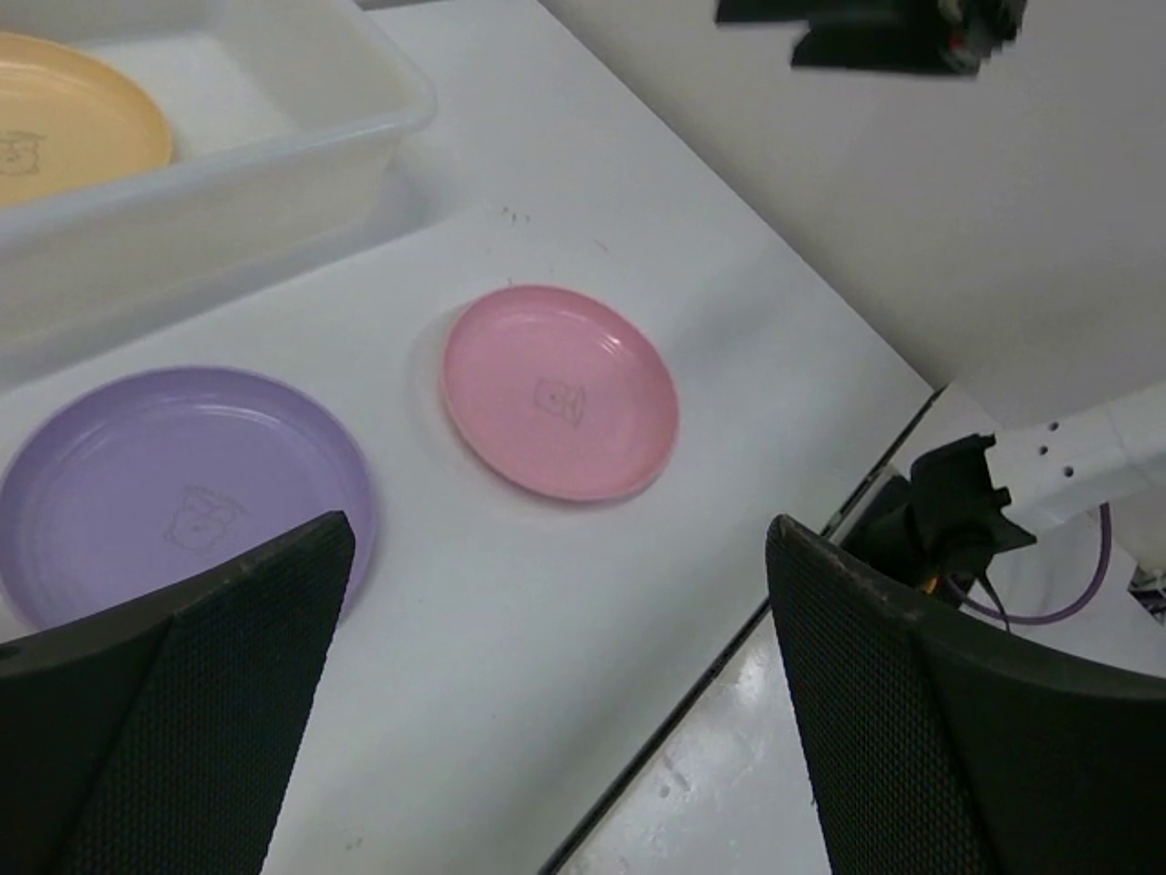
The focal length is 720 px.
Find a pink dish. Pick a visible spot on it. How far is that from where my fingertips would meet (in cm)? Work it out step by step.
Where the fingertips would meet: pixel (553, 524), depth ≈ 14.9 cm
Pink dish: pixel (560, 392), depth ≈ 58.3 cm
Forward = object depth - fingertip depth = 58.3 - 14.9 = 43.4 cm
Right of the fingertips ≈ -1.2 cm
Down from the fingertips ≈ -5.8 cm
Total distance = √(forward² + right² + down²) = √(43.4² + (-1.2)² + (-5.8)²) = 43.8 cm
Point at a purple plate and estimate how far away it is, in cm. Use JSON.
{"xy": [168, 473], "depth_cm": 43.6}
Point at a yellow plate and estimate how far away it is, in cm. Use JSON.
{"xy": [79, 126], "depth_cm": 52.8}
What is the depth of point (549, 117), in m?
0.76
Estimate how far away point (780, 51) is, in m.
0.75
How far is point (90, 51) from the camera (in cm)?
57.5
